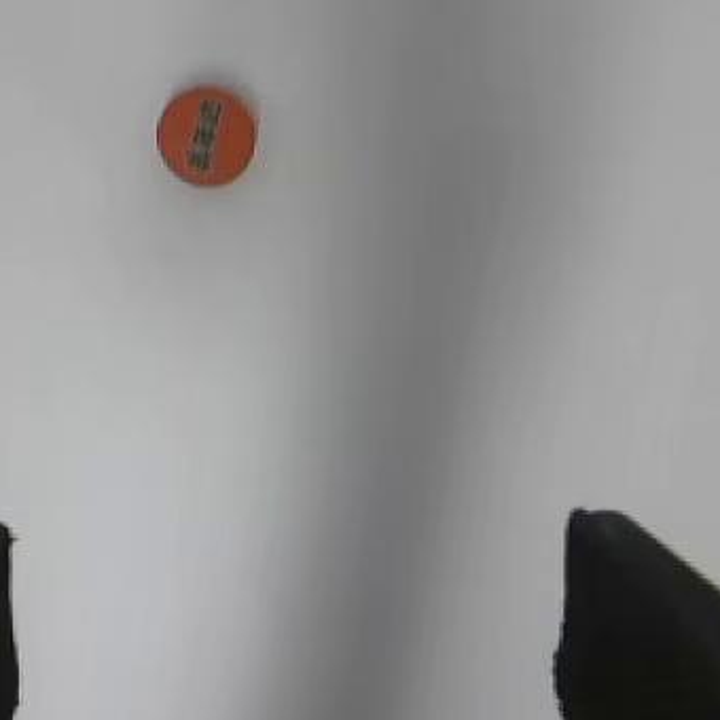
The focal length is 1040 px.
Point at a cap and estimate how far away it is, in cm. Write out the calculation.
Location: (206, 136)
Opposite edges: (206, 83), (206, 187)
Size in the image = 187 - 83 = 104 px
Actual size ≈ 3.0 cm
Depth = focal length · actual size / size in the image = 1040 · 3.0 / 104 = 30.0 cm
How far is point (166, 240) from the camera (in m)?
0.319
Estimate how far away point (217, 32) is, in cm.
31.0
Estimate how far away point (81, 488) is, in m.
0.330
